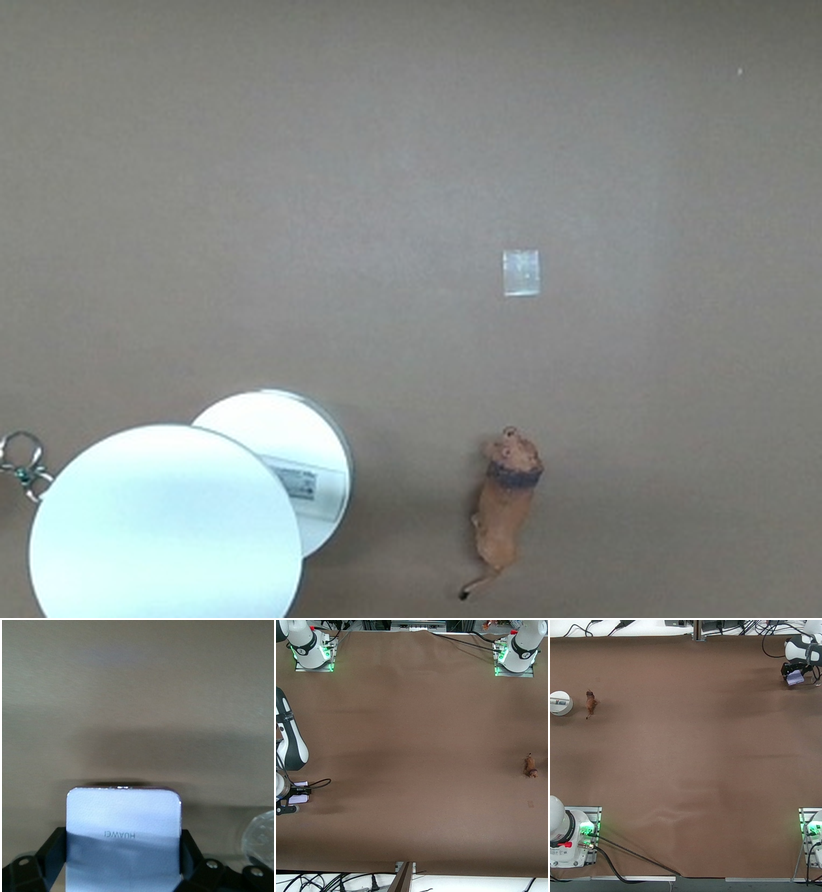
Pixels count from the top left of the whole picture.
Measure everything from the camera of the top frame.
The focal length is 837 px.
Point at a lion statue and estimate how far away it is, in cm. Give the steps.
Location: (505, 505)
Edge pixels: (471, 510), (526, 521)
Span in the image = sqrt((526 - 471)^2 + (521 - 510)^2) = 56 px
Actual span ≈ 3.6 cm
Distance from the camera = focal length * actual span / span in the image = 837 * 3.6 / 56 = 53.8 cm
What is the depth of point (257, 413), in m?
0.542
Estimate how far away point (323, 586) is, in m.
0.588
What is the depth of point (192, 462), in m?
0.361
